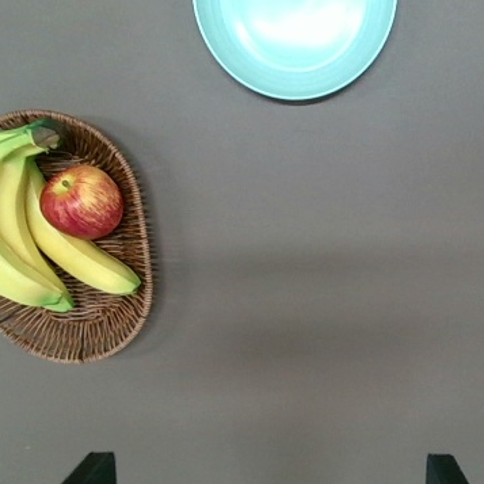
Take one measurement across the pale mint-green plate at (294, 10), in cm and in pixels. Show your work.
Physical span: about 19.1 cm
Edges: (197, 17), (393, 17)
Span in the image = 393 - 197 = 196 px
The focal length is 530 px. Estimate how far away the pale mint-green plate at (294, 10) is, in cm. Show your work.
Distance from the camera = focal length * physical span / span in the image = 530 * 19.1 / 196 = 51.6 cm
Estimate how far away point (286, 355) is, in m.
0.623
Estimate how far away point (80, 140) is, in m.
0.550
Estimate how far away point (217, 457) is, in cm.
66.3
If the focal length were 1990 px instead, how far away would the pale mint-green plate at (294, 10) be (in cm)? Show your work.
Distance from the camera = focal length * physical span / span in the image = 1990 * 19.1 / 196 = 193.9 cm
